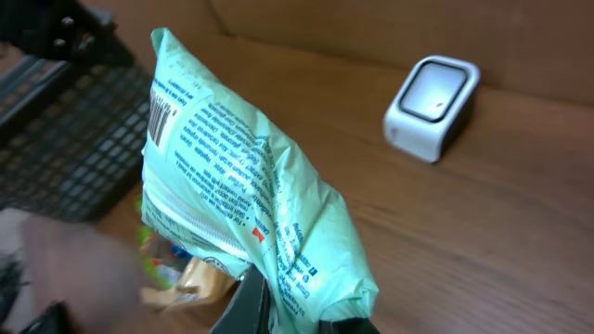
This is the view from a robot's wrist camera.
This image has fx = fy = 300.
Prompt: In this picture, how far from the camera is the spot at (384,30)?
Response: 53.5 centimetres

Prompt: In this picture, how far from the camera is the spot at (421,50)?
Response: 51.3 centimetres

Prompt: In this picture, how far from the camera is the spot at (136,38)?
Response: 89.7 centimetres

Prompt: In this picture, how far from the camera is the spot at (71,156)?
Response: 59.2 centimetres

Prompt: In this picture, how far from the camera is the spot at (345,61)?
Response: 65.1 centimetres

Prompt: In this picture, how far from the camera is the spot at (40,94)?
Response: 51.7 centimetres

